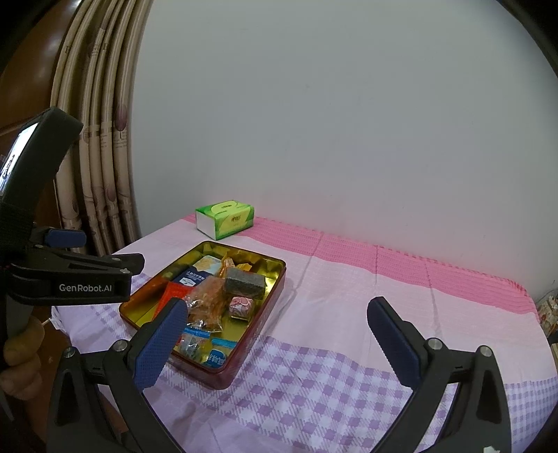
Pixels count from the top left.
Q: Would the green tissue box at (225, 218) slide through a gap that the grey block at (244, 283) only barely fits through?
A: no
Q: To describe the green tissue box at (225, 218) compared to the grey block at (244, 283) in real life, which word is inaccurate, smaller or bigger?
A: smaller
